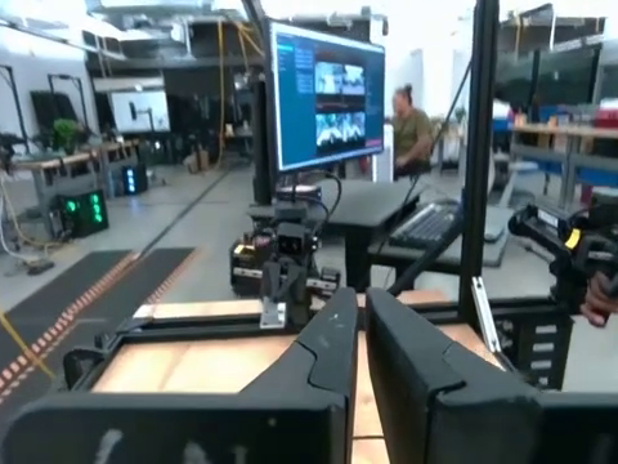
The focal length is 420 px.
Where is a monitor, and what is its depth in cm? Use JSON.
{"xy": [327, 66], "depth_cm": 130.1}
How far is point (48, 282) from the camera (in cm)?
334.5
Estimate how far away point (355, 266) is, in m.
1.208
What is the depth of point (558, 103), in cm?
535.3
